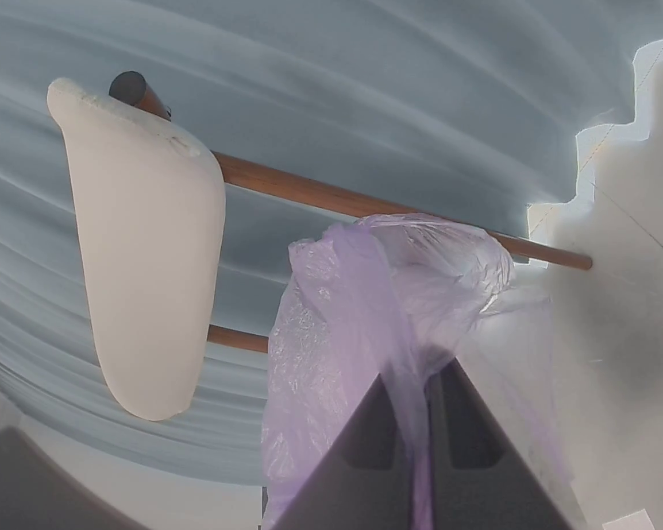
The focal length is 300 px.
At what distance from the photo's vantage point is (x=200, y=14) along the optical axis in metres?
0.27

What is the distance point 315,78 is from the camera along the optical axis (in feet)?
1.03

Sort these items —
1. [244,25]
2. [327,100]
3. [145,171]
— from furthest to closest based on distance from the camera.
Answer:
[327,100] → [244,25] → [145,171]

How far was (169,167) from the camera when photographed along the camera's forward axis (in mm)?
187

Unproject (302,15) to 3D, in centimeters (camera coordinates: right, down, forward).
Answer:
(-5.5, -29.7, 29.1)

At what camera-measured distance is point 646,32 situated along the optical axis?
0.681 ft

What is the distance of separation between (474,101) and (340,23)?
0.22m

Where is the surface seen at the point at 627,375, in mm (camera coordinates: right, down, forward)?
(430, 205, 311)

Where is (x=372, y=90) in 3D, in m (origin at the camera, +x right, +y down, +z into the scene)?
(0.041, -0.209, 0.318)

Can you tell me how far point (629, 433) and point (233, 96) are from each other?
780mm

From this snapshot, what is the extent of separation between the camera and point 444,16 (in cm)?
28.7

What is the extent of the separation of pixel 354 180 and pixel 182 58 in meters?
0.31

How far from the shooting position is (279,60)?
12.05 inches

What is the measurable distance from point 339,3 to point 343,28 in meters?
0.04

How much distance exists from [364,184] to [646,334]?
1.661ft

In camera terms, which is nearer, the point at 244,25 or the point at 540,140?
the point at 244,25

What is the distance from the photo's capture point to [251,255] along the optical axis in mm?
551

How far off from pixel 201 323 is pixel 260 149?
25.4 cm

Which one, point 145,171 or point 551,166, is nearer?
point 145,171

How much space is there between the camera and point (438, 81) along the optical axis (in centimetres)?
33.4

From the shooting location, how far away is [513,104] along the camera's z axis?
368mm

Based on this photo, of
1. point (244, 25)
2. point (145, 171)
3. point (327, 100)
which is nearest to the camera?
point (145, 171)
